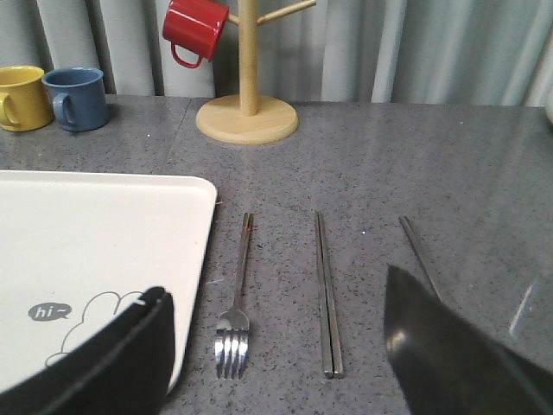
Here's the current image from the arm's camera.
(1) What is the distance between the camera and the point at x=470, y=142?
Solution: 59.1 centimeters
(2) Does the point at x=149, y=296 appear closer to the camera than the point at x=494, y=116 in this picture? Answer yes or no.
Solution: Yes
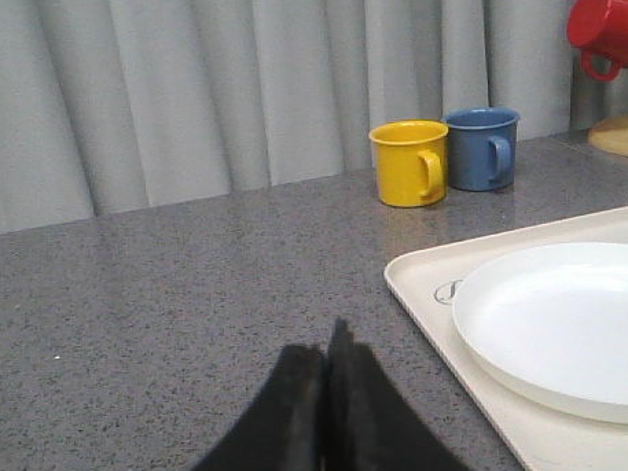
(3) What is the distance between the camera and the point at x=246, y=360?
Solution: 44.4 centimeters
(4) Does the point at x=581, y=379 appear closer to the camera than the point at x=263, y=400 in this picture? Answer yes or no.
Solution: No
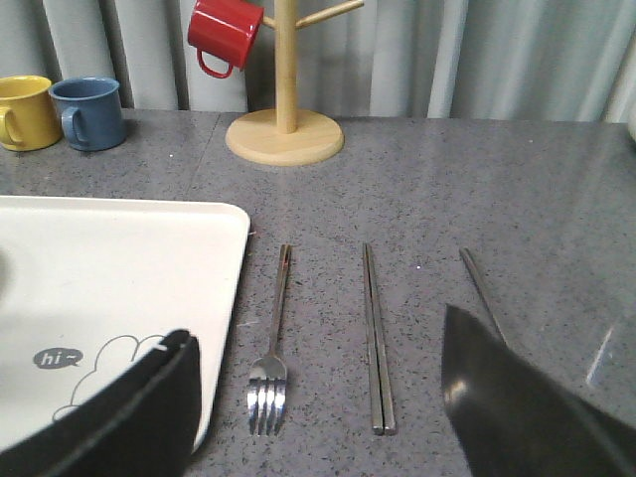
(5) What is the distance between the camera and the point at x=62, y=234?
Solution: 44.2 centimeters
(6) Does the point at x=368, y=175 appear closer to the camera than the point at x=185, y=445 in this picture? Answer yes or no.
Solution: No
